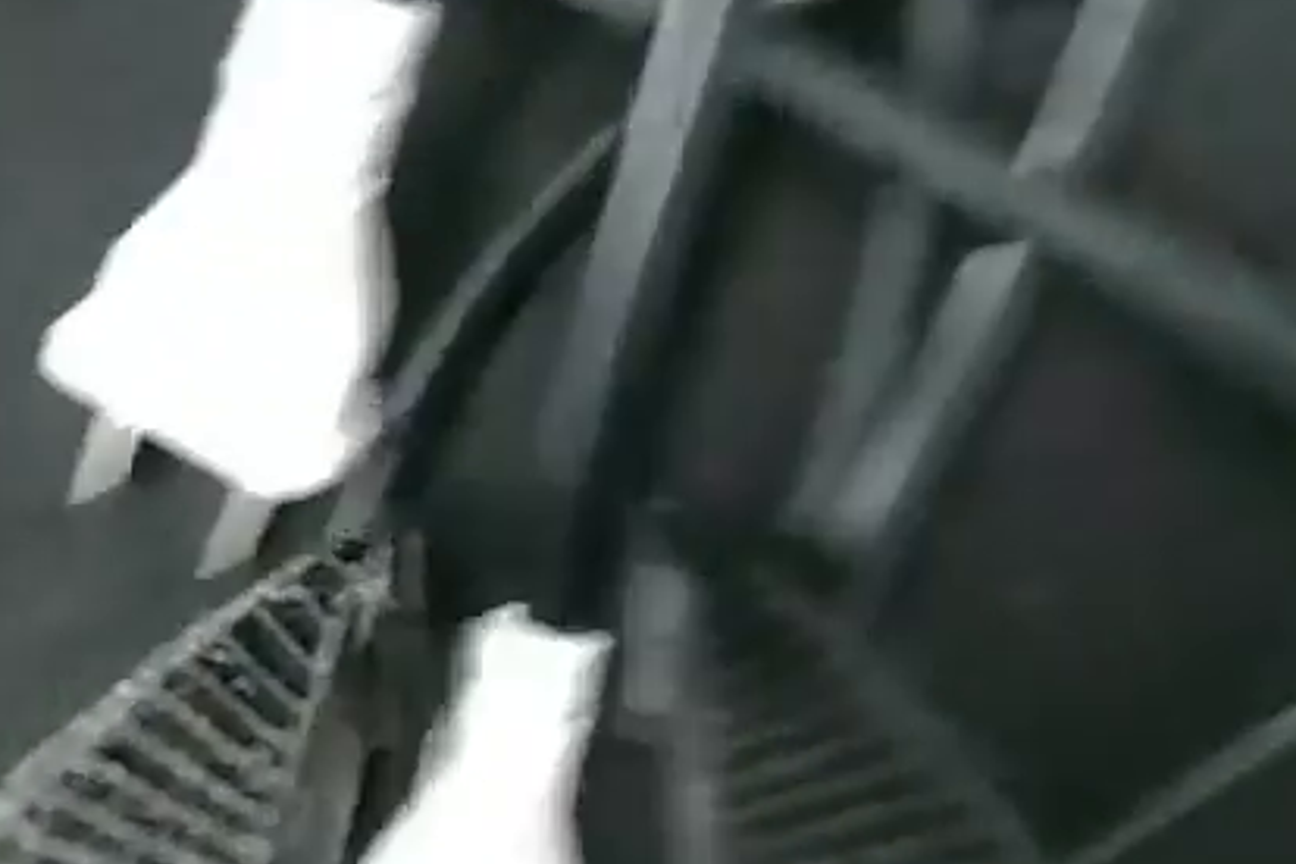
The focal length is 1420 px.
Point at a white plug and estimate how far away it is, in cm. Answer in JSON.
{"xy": [230, 330], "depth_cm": 10.4}
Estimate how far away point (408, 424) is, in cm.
11.8
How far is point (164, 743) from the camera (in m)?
0.10
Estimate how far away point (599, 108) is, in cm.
11.1
